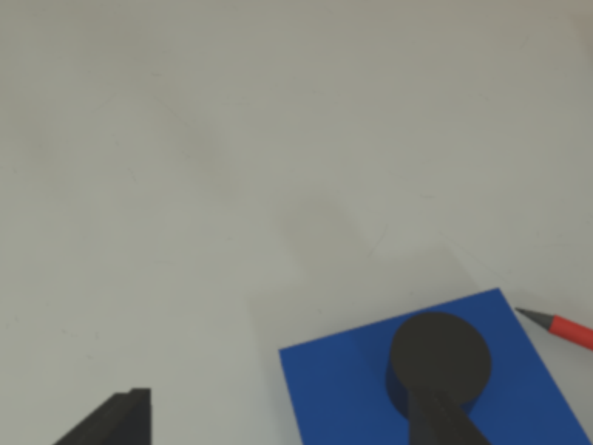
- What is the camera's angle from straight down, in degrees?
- 38°
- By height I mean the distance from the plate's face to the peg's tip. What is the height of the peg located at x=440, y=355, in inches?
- 1.0 inches
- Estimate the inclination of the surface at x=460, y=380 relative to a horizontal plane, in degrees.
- 0°
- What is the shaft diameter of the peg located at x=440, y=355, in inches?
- 1.4 inches
